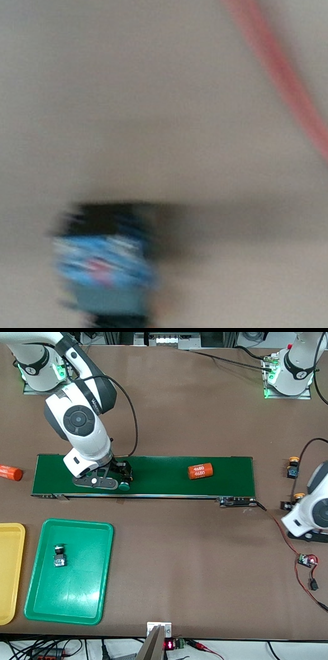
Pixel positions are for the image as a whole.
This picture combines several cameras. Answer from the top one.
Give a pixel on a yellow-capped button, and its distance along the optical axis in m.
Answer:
[113, 285], 0.203 m

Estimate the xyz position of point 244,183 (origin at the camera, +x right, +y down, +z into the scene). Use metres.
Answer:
(0.033, 0.008, 0.203)

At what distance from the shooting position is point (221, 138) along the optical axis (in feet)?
0.642

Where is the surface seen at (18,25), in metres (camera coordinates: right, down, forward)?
(-0.057, -0.054, 0.187)

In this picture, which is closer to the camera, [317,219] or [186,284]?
[317,219]

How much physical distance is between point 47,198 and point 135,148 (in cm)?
5.1

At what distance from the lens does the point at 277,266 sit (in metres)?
0.219

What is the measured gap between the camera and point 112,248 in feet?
0.645

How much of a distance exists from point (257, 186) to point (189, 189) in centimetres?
2.8

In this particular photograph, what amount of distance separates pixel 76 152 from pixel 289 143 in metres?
0.087

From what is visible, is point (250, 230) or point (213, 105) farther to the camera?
point (250, 230)

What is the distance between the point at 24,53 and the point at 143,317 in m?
0.124

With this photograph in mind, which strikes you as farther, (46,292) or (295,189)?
(46,292)

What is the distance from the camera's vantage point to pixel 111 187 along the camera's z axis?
215 mm

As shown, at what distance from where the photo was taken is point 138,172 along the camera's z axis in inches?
8.24

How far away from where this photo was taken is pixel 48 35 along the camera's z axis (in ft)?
0.612

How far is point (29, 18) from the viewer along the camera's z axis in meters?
0.185

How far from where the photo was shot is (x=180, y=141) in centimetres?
19.9
